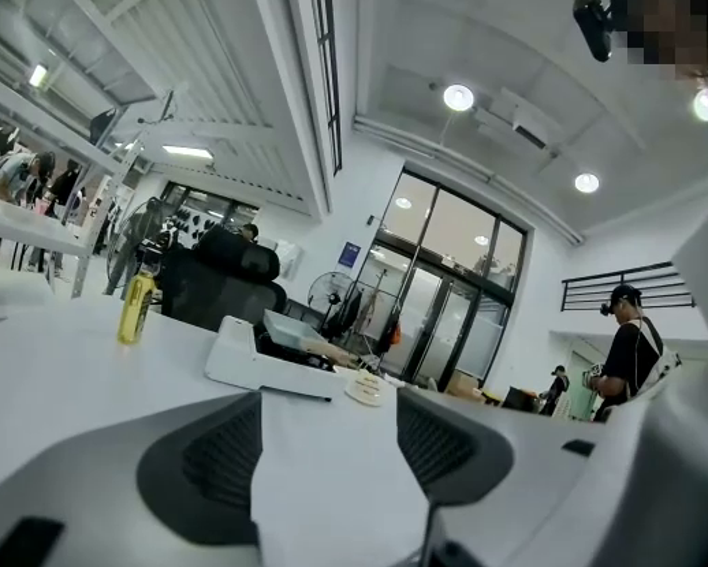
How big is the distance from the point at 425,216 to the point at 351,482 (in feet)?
15.82

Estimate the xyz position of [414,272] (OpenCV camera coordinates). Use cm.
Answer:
(125.6, -23.0, 423.8)

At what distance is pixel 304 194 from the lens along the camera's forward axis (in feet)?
10.32

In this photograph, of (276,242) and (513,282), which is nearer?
(276,242)

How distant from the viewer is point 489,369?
157.70 inches

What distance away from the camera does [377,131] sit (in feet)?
13.12

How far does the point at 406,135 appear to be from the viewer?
3817mm

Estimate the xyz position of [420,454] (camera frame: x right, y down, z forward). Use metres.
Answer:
(0.029, 0.069, 0.068)

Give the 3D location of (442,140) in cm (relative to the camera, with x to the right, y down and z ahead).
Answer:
(191.6, -304.9, 383.3)

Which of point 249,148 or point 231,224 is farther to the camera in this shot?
point 231,224

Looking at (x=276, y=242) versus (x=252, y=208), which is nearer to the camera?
(x=276, y=242)

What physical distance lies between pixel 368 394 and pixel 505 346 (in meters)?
4.73

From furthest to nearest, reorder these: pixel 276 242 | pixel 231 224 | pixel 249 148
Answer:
pixel 231 224
pixel 276 242
pixel 249 148

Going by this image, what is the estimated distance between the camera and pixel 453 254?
14.231 ft

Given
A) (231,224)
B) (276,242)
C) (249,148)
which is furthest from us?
(231,224)

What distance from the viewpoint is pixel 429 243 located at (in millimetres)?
4337

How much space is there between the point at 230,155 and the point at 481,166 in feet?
16.01

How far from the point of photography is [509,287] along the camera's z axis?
14.216ft

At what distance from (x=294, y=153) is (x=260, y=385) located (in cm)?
252.5

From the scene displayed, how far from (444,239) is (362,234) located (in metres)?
1.85

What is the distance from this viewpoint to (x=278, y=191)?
3924 millimetres

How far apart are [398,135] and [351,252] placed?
276.3cm

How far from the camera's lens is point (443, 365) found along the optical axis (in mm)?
3997
